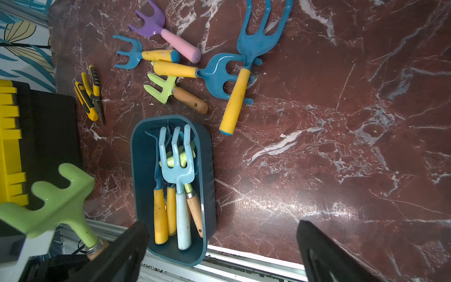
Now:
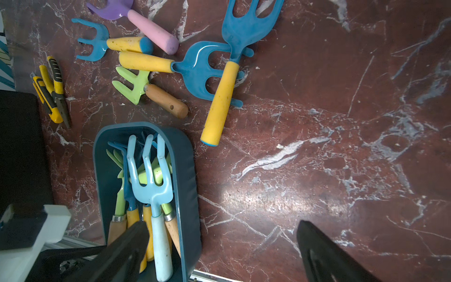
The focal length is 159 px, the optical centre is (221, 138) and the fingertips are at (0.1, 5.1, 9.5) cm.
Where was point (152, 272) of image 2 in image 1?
[173, 244]
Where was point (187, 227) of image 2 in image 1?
[206, 204]
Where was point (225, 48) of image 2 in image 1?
[239, 58]
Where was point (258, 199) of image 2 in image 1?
[265, 180]
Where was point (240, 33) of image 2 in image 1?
[251, 46]
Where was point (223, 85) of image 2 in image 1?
[238, 87]
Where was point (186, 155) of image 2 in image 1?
[207, 143]
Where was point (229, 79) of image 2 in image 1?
[243, 82]
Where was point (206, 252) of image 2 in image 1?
[220, 229]
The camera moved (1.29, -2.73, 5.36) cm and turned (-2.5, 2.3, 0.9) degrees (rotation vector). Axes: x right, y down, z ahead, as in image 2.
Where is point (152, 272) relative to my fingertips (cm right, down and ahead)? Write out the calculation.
Same point in image 1: (173, 244)
Lens distortion: small
Without the rotation = (173, 244) rotated by (2.5, -2.3, -0.9) degrees = (169, 236)
Parallax in y = 236 − 272 = -36 px
Pixels from centre = 236 − 138 = 98 px
Depth = (focal length × move down − pixels from centre × move ahead) / parallax = (159 × (-2.73) − 98 × 5.36) / (-36) = (-434.07 − 525.28) / (-36) = -959.35 / (-36) = 26.6 cm
Right of the camera ≈ -11.6 cm
Down from the camera ≈ 21.0 cm
Offset = (right, down, depth) − fingertips = (-11.6, 21.0, 26.6) − (0.1, 5.1, 9.5) = (-11.7, 15.9, 17.1) cm
Between the fingers? no
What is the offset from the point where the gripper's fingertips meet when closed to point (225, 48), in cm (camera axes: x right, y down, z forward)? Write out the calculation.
Same point in image 1: (239, 58)
Lens distortion: small
Without the rotation = (239, 58) rotated by (2.5, -2.3, -0.9) degrees = (232, 49)
Parallax in x = 232 − 225 = 7 px, too small to triangulate
Depth ≈ 21.1 cm
Right of the camera ≈ 0.6 cm
Down from the camera ≈ -11.2 cm
Offset = (right, down, depth) − fingertips = (0.6, -11.2, 21.1) − (0.1, 5.1, 9.5) = (0.5, -16.3, 11.6) cm
Between the fingers? no
